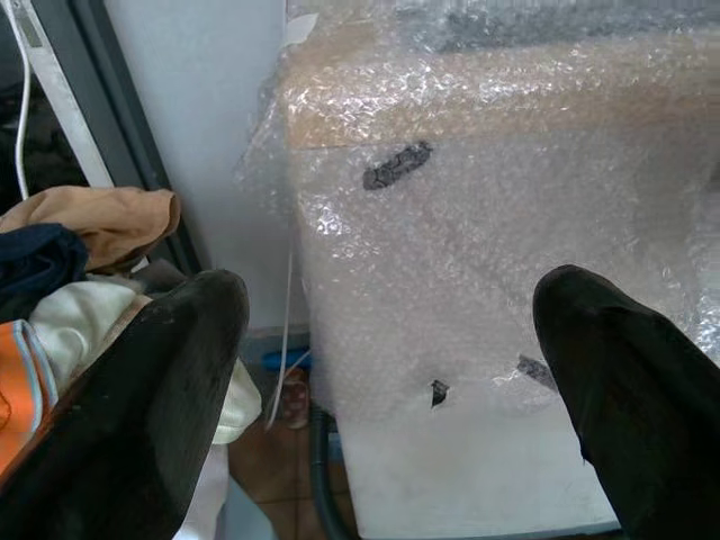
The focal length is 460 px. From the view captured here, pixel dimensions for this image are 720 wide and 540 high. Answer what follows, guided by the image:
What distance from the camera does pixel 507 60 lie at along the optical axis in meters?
0.309

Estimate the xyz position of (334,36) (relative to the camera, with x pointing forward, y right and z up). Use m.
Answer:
(0.339, -0.023, 0.171)

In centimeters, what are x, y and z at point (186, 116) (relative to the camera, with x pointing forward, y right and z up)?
(84.5, -33.1, 28.0)

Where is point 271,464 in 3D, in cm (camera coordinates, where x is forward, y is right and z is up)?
(96.0, -19.7, -41.1)

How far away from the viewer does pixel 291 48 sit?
0.346 meters

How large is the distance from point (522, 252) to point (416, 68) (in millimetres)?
163

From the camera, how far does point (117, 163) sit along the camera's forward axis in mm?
833

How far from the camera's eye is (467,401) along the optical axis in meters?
0.464

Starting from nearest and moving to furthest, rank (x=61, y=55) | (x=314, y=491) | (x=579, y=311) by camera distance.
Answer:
1. (x=579, y=311)
2. (x=61, y=55)
3. (x=314, y=491)

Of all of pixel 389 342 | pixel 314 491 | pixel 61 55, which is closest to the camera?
pixel 389 342

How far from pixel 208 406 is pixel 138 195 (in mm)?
527

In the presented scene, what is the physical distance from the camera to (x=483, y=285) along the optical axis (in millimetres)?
384

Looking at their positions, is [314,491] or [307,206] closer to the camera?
[307,206]

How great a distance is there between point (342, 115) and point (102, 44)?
0.617 meters

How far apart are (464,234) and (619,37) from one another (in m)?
0.168

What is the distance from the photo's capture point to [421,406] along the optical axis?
485 millimetres

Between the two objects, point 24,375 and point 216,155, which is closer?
point 24,375

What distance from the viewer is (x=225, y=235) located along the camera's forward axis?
3.191ft

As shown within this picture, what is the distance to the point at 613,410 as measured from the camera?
7.3cm

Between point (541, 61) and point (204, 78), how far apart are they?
677 mm

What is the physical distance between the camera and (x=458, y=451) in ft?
1.835

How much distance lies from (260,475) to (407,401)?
0.606 meters

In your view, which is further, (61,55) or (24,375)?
(61,55)
